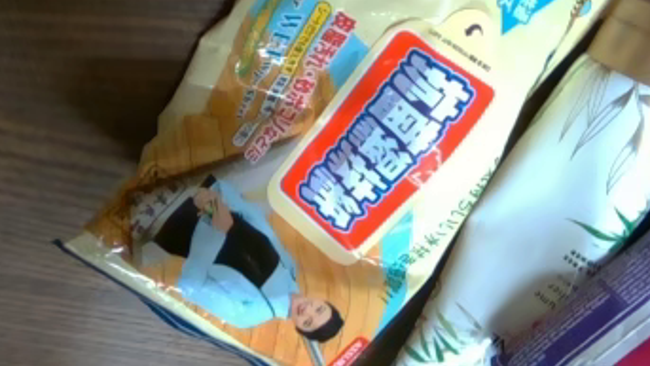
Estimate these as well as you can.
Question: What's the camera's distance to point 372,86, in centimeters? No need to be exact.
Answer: Roughly 22 centimeters.

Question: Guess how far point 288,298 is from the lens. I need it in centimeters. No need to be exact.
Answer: About 23 centimeters from the camera.

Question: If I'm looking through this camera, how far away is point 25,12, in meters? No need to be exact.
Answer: The depth is 0.22 meters.

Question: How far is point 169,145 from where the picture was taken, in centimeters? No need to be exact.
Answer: Somewhere near 22 centimeters.

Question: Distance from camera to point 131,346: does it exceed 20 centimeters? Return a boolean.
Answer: true

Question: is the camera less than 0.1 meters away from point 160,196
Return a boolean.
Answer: false

